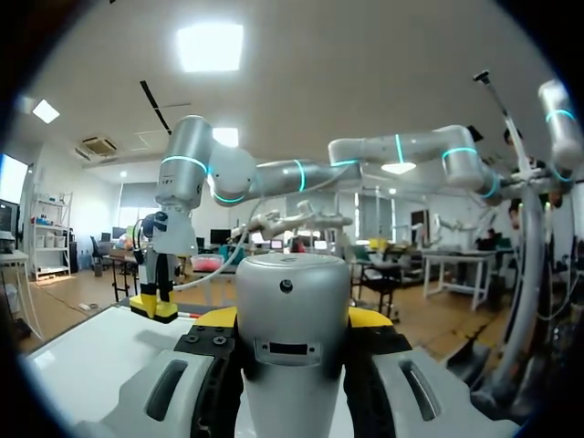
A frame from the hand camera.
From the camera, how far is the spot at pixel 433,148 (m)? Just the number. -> 0.42
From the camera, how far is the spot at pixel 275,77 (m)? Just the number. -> 1.60
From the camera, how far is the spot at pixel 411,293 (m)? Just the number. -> 3.05
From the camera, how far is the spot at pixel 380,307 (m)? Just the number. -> 1.90
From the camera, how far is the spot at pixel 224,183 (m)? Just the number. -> 0.37
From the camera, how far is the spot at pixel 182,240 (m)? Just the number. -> 0.30
